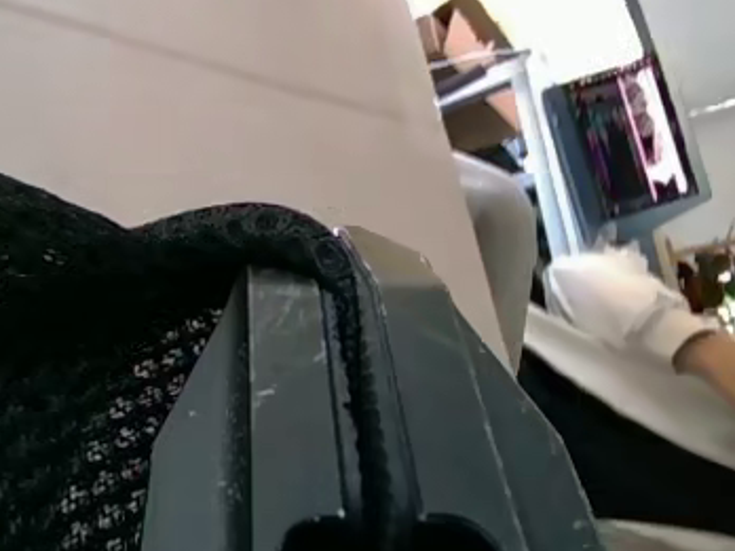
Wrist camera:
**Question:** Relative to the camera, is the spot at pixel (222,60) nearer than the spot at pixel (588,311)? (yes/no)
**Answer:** yes

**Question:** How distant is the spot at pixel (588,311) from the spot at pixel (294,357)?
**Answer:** Somewhere around 107.5 cm.

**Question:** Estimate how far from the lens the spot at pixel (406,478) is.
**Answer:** It's roughly 6.2 cm from the lens.

